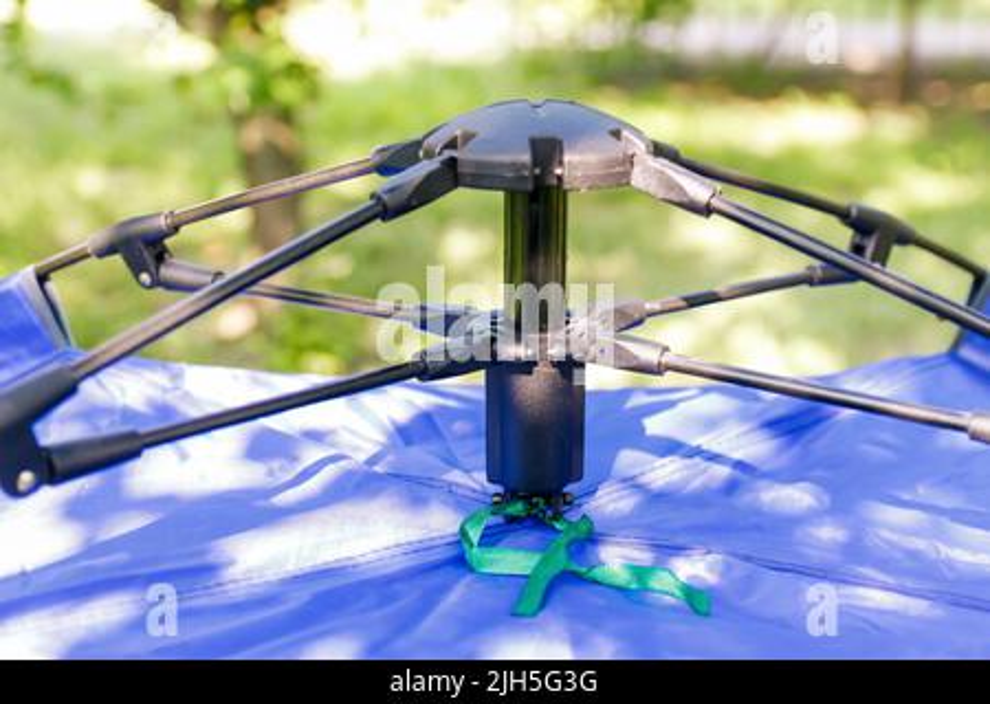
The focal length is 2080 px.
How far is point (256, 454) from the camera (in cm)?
91.8
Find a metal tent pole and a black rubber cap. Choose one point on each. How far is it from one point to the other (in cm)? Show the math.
Metal tent pole: at (542, 379), depth ≈ 81.7 cm
Black rubber cap: at (537, 146), depth ≈ 78.1 cm
Offset across the image ≈ 8.8 cm
Depth offset = 81.7 - 78.1 = 3.6 cm
Total distance = √(offset across the image² + depth offset²) = √(8.8² + 3.6²) = 9.5 cm
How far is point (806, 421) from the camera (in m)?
0.950
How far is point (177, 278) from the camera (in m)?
0.914
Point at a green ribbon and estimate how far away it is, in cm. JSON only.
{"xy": [562, 559], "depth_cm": 79.9}
